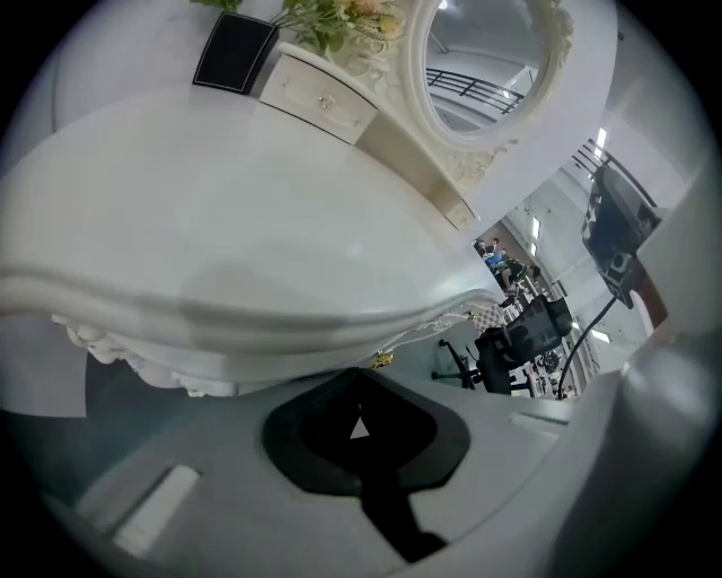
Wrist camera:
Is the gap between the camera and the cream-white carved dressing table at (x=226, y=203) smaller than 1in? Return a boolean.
false
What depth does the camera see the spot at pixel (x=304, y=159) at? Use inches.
roughly 5.5in
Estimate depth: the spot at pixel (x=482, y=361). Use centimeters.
roughly 96.7cm
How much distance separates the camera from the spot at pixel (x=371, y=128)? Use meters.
roughly 0.261m
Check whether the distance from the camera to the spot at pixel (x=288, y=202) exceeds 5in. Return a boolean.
false
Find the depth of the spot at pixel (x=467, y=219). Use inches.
roughly 21.3in
